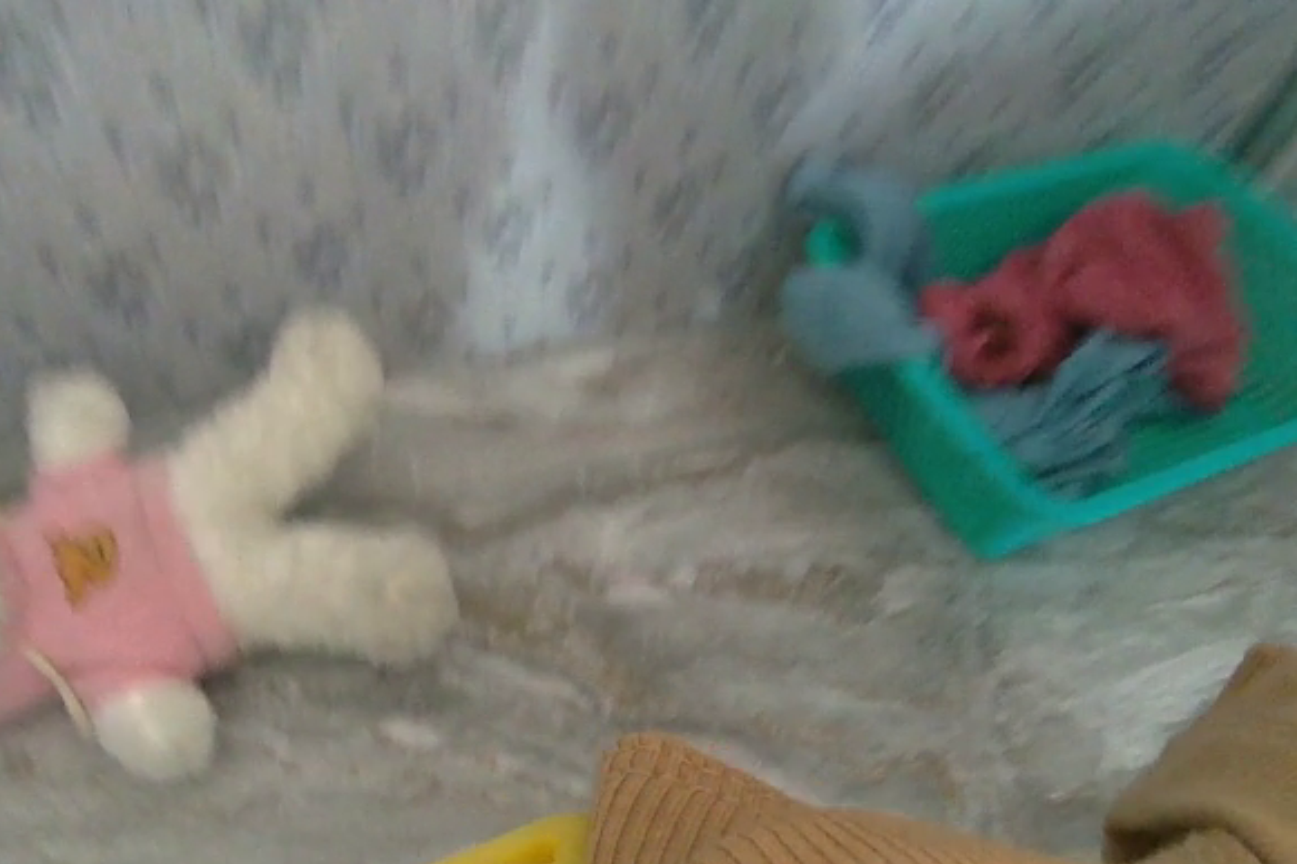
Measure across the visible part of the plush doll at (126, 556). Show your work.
True size ≈ 22.3 cm
Opposite edges: (66, 373), (198, 772)
Apparent size = √((198 − 66)² + (772 − 373)²) = 420 px
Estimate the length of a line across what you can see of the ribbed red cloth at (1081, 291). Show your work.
True size ≈ 18.9 cm
Opposite edges: (973, 281), (1235, 307)
Apparent size = √((1235 − 973)² + (307 − 281)²) = 263 px
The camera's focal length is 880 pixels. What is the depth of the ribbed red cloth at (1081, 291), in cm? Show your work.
Distance from the camera = focal length × true size ÷ apparent size = 880 × 18.9 ÷ 263 = 63.2 cm
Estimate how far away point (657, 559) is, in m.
0.550
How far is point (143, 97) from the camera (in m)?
0.428
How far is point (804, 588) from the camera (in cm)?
54.6
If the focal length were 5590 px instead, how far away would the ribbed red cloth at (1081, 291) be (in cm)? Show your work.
Distance from the camera = focal length × true size ÷ apparent size = 5590 × 18.9 ÷ 263 = 401.7 cm
